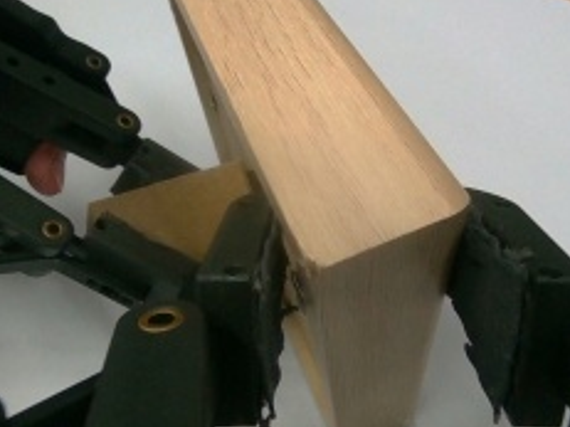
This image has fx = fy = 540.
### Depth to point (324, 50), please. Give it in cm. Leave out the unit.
9.7

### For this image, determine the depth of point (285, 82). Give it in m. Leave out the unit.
0.093

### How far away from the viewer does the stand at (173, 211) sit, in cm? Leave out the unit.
15.6

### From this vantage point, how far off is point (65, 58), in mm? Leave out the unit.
165

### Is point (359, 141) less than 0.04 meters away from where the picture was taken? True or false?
false

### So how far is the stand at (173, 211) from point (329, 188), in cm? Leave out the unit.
8.5

